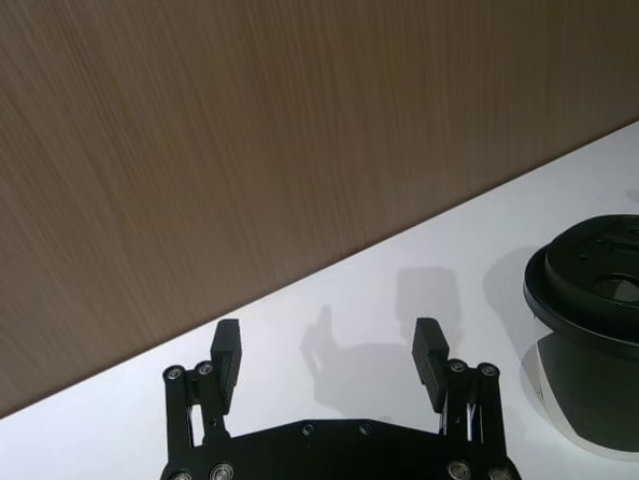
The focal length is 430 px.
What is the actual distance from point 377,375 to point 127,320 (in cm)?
22.3

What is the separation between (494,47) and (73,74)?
0.393 metres

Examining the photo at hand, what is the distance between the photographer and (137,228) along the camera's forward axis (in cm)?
34.4

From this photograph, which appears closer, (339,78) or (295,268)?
(339,78)

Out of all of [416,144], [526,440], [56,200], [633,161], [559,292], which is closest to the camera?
[559,292]

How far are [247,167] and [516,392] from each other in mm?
267

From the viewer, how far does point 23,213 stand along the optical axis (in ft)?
0.987

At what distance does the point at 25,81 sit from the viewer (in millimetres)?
272

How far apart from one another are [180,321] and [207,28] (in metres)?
0.252

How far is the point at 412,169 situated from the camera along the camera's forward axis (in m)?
0.458

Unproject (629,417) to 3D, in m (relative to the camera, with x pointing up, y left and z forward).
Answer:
(-0.083, -0.145, 0.197)

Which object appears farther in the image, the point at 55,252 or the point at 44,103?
the point at 55,252

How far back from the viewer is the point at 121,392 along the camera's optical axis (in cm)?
35.4

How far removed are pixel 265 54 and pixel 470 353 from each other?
10.98 inches

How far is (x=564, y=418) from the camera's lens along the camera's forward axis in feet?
0.763

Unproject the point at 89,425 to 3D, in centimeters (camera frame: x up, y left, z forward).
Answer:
(-14.8, 18.3, 32.9)

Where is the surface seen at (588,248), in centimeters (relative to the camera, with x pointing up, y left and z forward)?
(-0.4, -13.2, 20.8)

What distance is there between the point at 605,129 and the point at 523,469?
54.0cm

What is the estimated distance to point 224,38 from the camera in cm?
31.8

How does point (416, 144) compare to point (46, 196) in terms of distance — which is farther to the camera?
point (416, 144)

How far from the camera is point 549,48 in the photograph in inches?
19.01

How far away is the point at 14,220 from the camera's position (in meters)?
0.300

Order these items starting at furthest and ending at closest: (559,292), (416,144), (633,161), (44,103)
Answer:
(633,161) > (416,144) > (44,103) > (559,292)
